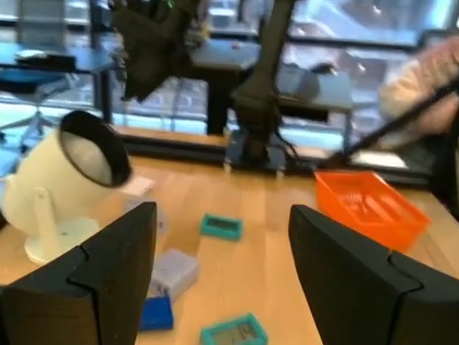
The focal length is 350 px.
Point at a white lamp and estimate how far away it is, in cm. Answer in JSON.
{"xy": [73, 169], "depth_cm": 37.7}
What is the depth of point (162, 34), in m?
0.404
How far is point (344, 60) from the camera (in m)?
3.254
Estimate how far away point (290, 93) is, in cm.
103.8
